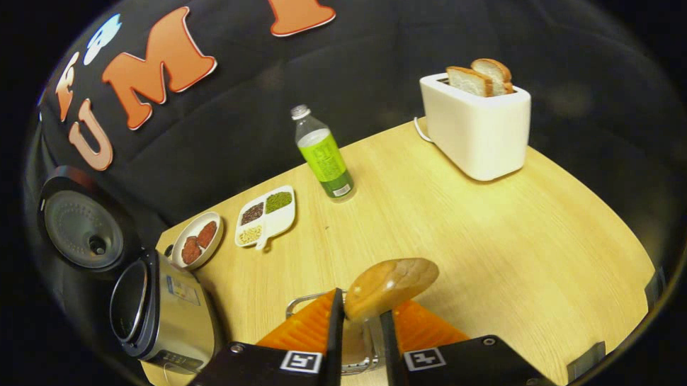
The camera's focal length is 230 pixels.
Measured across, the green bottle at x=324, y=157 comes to 63 millimetres.
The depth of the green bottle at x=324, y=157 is 389 millimetres.
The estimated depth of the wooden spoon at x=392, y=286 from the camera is 108 millimetres.
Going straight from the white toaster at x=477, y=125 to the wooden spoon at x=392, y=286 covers 284 millimetres.
